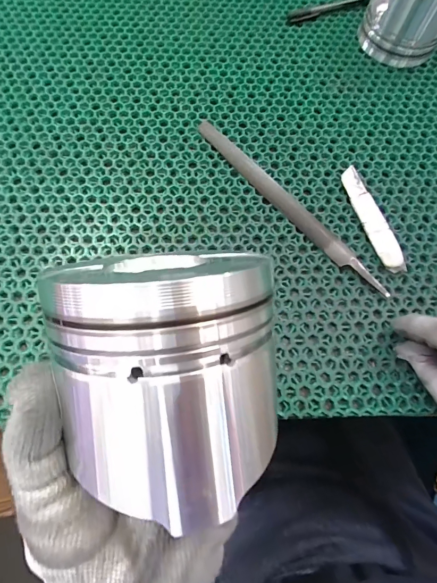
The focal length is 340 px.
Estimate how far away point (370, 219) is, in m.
0.32
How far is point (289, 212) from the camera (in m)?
0.33
